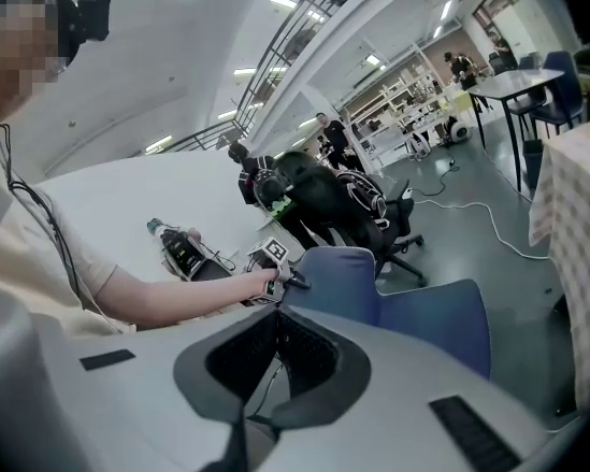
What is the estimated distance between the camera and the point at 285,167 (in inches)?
31.25

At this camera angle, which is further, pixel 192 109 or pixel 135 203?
pixel 192 109

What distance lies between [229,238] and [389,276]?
5.920 feet

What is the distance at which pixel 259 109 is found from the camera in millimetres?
3662

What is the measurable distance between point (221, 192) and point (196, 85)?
168.45 inches

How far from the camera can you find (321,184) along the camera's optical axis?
72.9 cm

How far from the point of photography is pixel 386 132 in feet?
8.779

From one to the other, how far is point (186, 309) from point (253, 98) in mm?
5014

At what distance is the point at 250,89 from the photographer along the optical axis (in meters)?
3.227

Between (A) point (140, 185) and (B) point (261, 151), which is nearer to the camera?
(A) point (140, 185)

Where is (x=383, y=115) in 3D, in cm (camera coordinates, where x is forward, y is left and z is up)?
(256.0, -179.3, 232.4)

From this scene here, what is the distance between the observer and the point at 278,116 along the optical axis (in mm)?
3388

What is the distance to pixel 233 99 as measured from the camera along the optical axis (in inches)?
163.43

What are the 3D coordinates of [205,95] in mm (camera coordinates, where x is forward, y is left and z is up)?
(3565, 2686, 4388)

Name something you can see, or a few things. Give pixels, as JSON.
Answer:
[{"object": "chair", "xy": [428, 319]}]

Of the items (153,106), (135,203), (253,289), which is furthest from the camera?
(153,106)

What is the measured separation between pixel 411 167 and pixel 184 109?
6.339 meters

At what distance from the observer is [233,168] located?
2.394m
